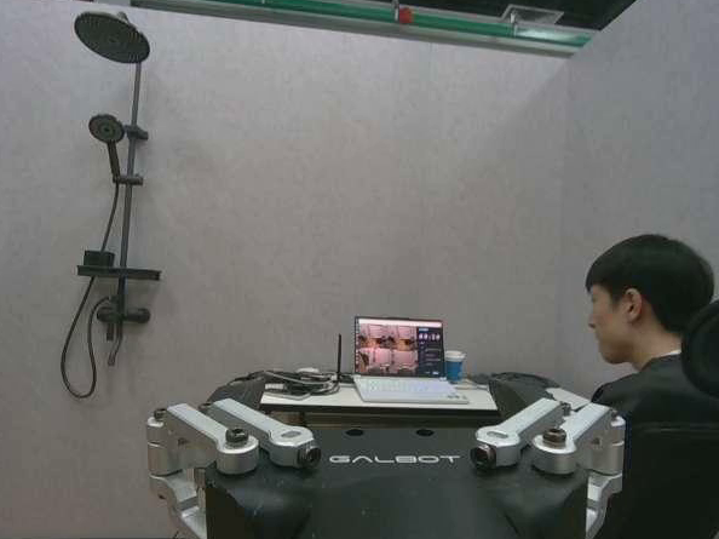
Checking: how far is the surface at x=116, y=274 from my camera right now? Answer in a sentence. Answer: Its depth is about 1.76 m.
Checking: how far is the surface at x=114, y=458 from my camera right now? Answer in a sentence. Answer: Its depth is about 1.84 m.
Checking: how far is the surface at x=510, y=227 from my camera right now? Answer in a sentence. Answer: Its depth is about 2.09 m.
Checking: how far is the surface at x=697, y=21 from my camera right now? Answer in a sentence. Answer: Its depth is about 1.45 m.
